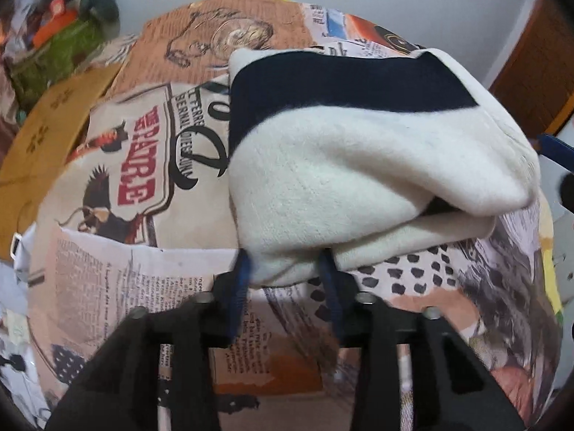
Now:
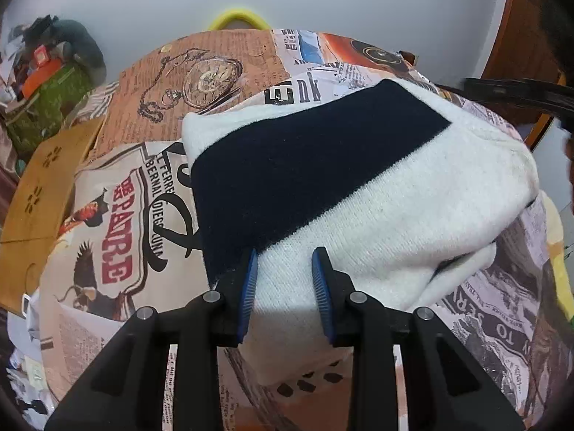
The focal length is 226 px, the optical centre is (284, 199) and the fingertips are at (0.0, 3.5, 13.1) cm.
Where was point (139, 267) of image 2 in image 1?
[163, 189]
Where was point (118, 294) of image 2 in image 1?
[135, 215]
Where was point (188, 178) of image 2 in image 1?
[220, 113]
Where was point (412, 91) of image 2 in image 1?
[449, 66]
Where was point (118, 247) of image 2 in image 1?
[140, 170]
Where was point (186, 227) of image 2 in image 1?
[218, 153]
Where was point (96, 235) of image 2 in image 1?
[113, 160]
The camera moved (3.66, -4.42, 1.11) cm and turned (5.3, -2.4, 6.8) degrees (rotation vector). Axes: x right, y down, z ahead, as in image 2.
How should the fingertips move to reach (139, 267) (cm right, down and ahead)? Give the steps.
Match in image 1: (163, 189)
Lens distortion: too large to triangulate
Depth by eye: about 17.1 cm
Right of the camera: about -13.6 cm
Down from the camera: about 6.4 cm
Offset = (right, down, depth) - fingertips = (-13.6, 6.4, 17.1) - (0.0, 3.5, 13.1) = (-13.6, 2.9, 4.0) cm
Would the fingertips close on that exact spot? no
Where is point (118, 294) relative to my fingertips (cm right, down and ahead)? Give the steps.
Match in image 1: (135, 215)
Lens distortion: too large to triangulate
Depth by eye: about 15.2 cm
Right of the camera: about -15.3 cm
Down from the camera: about 8.7 cm
Offset = (right, down, depth) - fingertips = (-15.3, 8.7, 15.2) - (0.0, 3.5, 13.1) = (-15.3, 5.2, 2.1) cm
Would the fingertips close on that exact spot? no
